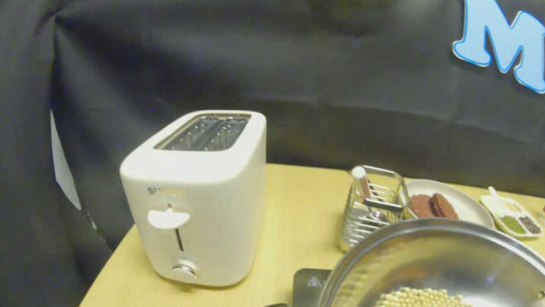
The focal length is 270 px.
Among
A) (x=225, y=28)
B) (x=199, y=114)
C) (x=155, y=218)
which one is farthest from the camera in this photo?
(x=225, y=28)

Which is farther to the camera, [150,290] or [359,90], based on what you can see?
[359,90]

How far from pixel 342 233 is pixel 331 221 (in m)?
0.073

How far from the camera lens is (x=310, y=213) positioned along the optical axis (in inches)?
18.02

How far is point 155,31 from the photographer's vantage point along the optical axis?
488 mm

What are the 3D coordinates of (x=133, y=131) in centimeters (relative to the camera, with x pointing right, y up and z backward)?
(-34.2, 7.7, -59.5)

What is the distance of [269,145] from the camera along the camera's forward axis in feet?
1.982

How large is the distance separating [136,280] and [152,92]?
0.453 m

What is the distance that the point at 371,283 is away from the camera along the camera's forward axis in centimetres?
20.6

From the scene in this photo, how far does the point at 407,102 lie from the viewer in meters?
0.528

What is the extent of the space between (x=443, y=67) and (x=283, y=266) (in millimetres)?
573

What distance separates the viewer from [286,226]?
1.380 feet

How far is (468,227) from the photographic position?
21.7cm

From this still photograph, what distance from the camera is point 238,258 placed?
27.7cm

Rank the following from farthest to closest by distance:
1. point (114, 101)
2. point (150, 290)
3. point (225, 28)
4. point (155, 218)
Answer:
point (114, 101), point (225, 28), point (150, 290), point (155, 218)

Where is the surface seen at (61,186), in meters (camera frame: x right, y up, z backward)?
(-0.607, -0.065, -0.578)

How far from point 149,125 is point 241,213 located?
0.448m

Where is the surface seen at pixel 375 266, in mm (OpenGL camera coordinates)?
(95, -112, -206)

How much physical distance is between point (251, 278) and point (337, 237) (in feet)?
0.529

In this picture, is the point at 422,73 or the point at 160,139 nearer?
the point at 160,139

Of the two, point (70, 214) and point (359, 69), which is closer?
point (359, 69)

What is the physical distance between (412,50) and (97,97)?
736 mm

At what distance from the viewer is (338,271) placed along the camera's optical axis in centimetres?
16.8
